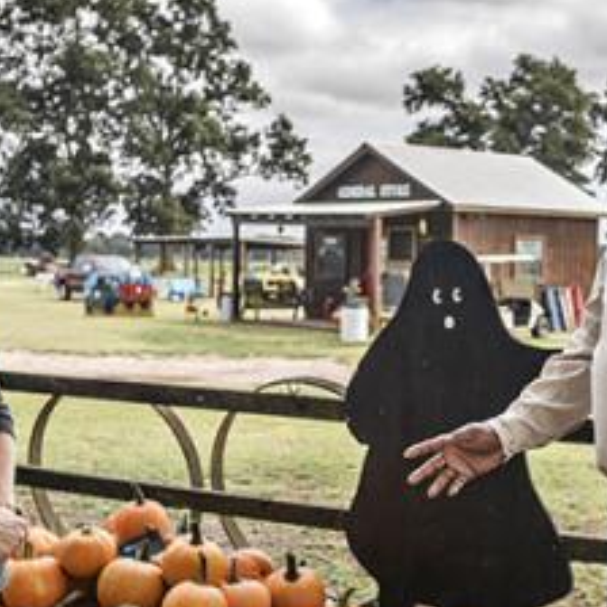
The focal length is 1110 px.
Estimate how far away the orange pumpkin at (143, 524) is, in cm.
497.7
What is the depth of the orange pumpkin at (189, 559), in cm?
460.2
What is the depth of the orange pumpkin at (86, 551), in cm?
466.4
